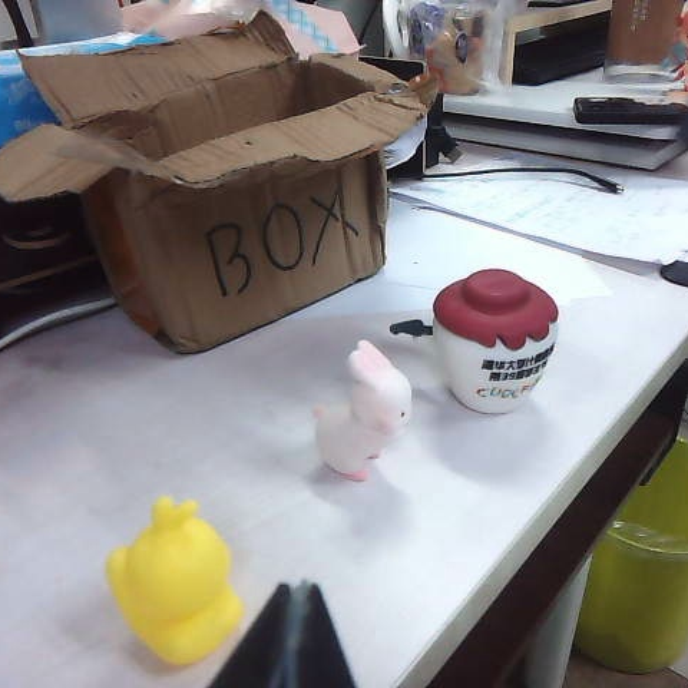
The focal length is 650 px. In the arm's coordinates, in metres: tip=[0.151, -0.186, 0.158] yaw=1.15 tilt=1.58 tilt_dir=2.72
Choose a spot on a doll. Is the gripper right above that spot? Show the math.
Doll: pixel (364, 416)
Spot straight below the gripper: below the picture
Offset right in the picture ≈ 0.002 m
Offset up in the picture ≈ 0.181 m
Picture right, in the arm's axes = (cos(yaw), sin(yaw)) = (cos(1.15), sin(1.15)) = (0.408, 0.913)
Picture up, in the arm's axes = (-sin(yaw), cos(yaw)) = (-0.913, 0.408)
Move = offset right × picture right + offset up × picture up = 0.002 × (0.408, 0.913) + 0.181 × (-0.913, 0.408) = (-0.164, 0.076) m
Target = tip + move = (0.151, -0.186) + (-0.164, 0.076) = (-0.013, -0.110) m
Distance to move = √((-0.164)² + 0.076²) = 0.181 m
Lined up (within 0.02 m)? 0.181 ≥ 0.02, so no
